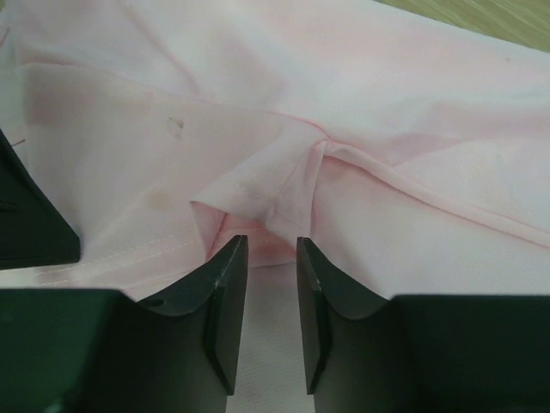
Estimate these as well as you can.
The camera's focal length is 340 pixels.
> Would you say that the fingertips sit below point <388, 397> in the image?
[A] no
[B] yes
A
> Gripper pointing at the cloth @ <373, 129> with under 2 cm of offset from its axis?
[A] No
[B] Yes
A
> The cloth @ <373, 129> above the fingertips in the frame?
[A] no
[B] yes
B
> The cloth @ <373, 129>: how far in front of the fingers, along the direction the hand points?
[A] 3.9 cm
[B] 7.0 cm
B
